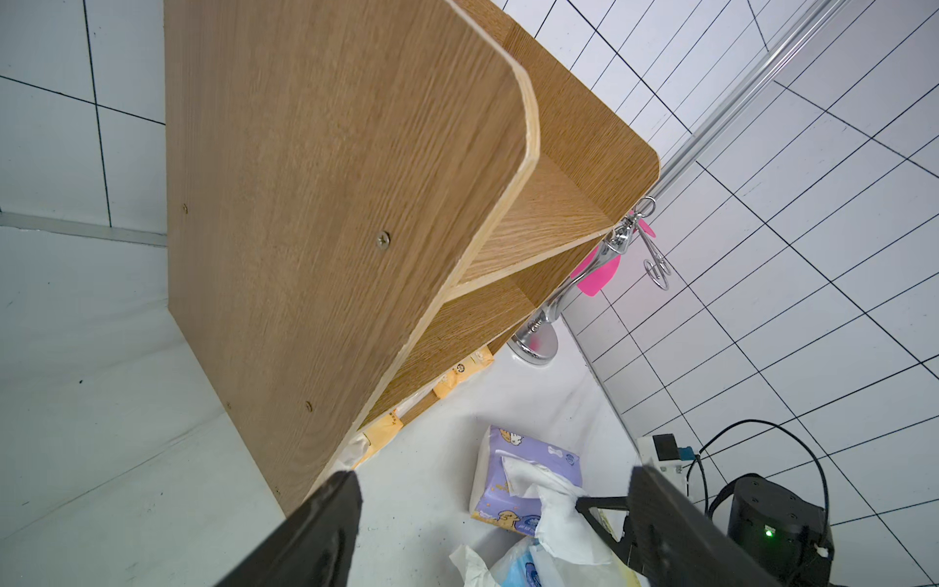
In a straight line, how far is the purple pack from the fingertips? Measure in inches.
Answer:
roughly 14.2 inches
